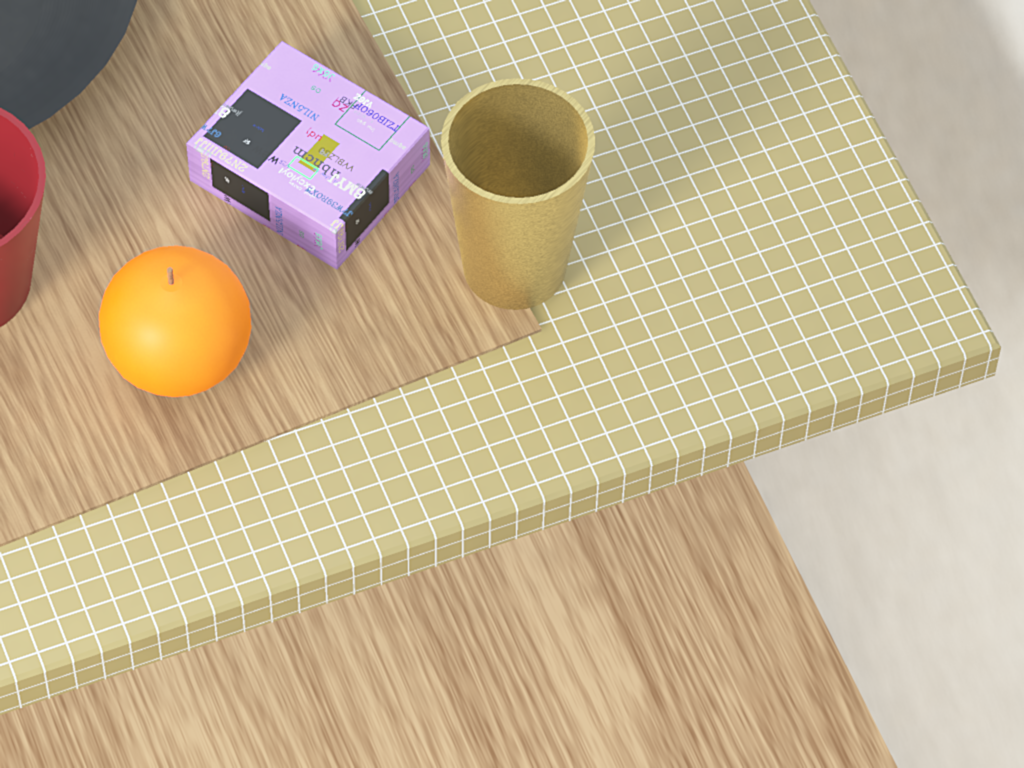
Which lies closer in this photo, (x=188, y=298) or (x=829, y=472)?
(x=188, y=298)

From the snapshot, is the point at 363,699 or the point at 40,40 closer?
the point at 40,40

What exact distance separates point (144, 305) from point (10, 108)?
0.519ft

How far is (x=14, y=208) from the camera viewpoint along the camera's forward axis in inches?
68.52

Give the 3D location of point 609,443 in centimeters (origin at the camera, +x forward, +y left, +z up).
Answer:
(171.6, -4.3, -2.6)

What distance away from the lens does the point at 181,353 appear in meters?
1.68

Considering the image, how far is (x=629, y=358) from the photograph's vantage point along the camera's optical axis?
1739 millimetres

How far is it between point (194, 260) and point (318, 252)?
8.3 cm

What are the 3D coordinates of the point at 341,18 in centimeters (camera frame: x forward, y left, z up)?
(183.4, 8.0, 17.1)

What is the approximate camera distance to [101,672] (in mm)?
1673

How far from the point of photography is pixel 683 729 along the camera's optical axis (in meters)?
2.52

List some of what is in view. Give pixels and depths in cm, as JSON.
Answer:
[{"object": "cup", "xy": [516, 161], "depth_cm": 173.5}]

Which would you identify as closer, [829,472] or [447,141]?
[447,141]

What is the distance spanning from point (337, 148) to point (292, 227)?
4.1 centimetres

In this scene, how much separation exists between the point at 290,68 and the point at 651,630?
852mm

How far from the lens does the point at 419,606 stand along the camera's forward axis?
2.56 metres

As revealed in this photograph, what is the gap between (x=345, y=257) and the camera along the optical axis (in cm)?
175.9

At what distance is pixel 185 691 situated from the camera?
252.4 centimetres
